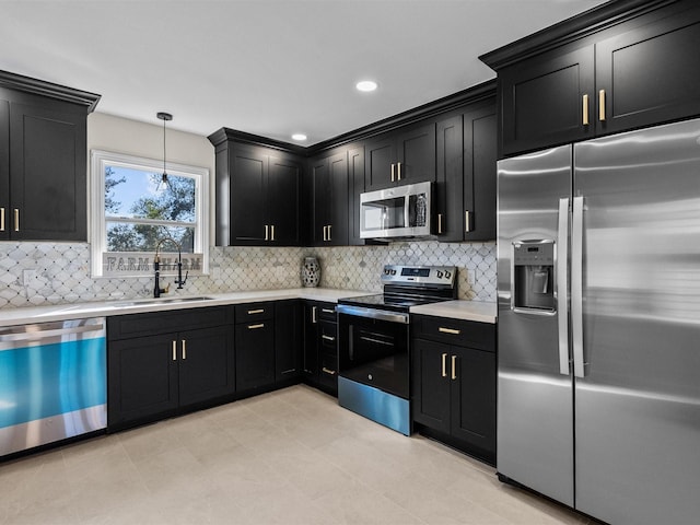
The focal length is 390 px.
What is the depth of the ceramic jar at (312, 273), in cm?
475.0
